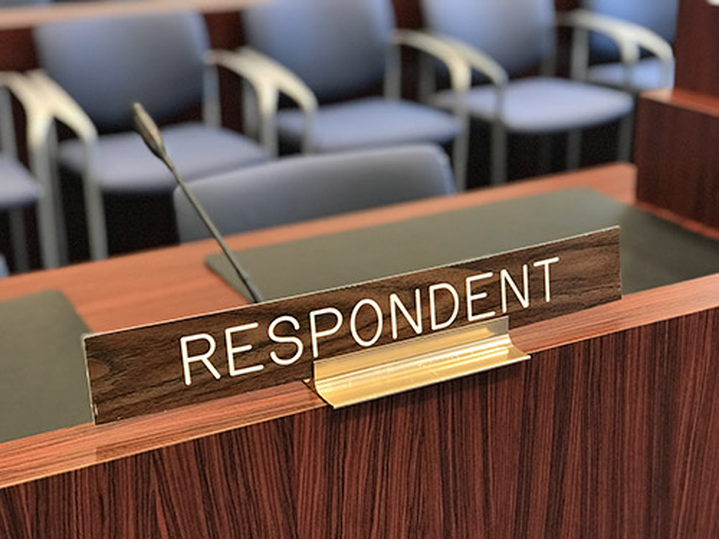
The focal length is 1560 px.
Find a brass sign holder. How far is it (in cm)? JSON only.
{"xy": [414, 362], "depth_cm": 74.4}
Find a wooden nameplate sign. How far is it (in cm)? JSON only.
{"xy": [340, 326], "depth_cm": 72.9}
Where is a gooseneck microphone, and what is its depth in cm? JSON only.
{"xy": [164, 157], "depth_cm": 85.7}
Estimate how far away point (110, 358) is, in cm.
69.4
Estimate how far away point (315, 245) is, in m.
1.01
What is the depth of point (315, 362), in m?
0.73
